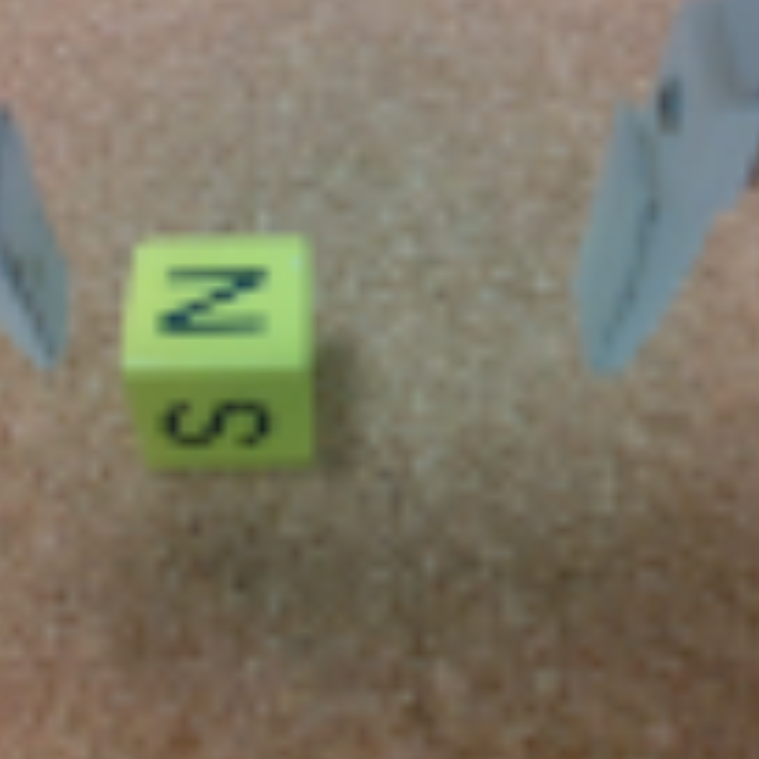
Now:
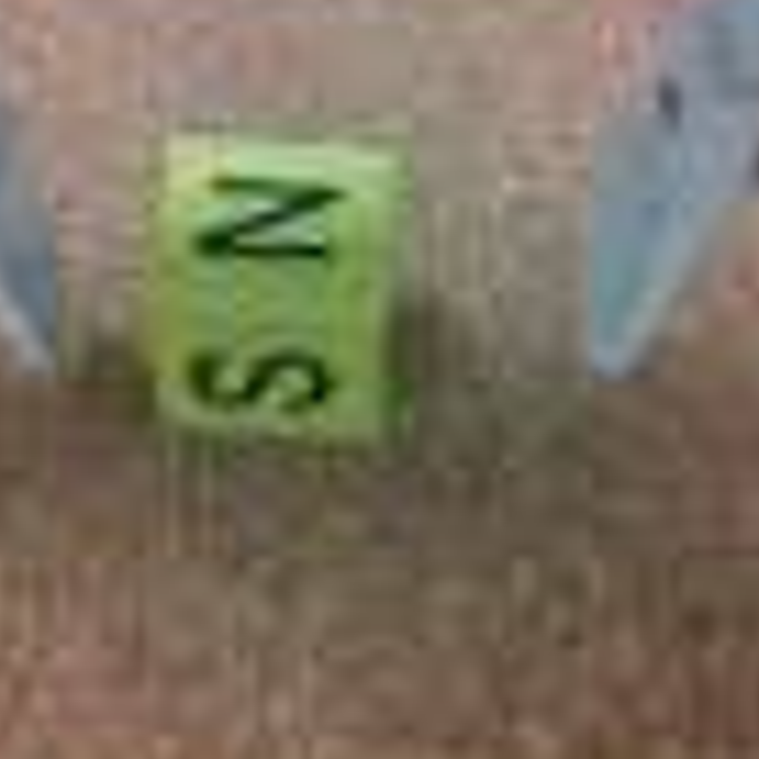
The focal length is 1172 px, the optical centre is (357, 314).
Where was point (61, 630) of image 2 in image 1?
[77, 626]
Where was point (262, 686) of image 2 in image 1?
[235, 656]
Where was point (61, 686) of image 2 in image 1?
[82, 669]
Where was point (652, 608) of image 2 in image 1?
[530, 573]
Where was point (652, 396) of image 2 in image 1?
[528, 409]
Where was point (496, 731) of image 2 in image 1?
[416, 673]
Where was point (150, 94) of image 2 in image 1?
[113, 190]
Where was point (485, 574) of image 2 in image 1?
[402, 558]
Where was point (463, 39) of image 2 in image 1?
[368, 123]
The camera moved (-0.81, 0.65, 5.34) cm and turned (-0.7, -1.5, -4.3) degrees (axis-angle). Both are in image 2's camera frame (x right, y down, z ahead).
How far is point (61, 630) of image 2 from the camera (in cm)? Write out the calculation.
In image 1: (77, 626)
Lens distortion: small
Corrected for the turn = (77, 626) rotated by (0.7, 1.5, 4.3) degrees = (88, 588)
Shift in y = 588 − 630 = -42 px
Pixels from centre = 588 − 314 = 274 px
Depth = (focal length × move down − pixels from centre × move ahead) ÷ shift = (1172 × 0.65 − 274 × 5.34) ÷ (-42) = (761.8 − 1463.16) ÷ (-42) = -701.36 ÷ (-42) = 16.7 cm
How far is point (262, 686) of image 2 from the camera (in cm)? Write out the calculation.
In image 1: (235, 656)
Lens distortion: small
Corrected for the turn = (235, 656) rotated by (0.7, 1.5, 4.3) degrees = (242, 631)
Shift in y = 631 − 686 = -55 px
Pixels from centre = 631 − 314 = 317 px
Depth = (focal length × move down − pixels from centre × move ahead) ÷ shift = (1172 × 0.65 − 317 × 5.34) ÷ (-55) = (761.8 − 1692.78) ÷ (-55) = -930.98 ÷ (-55) = 16.9 cm
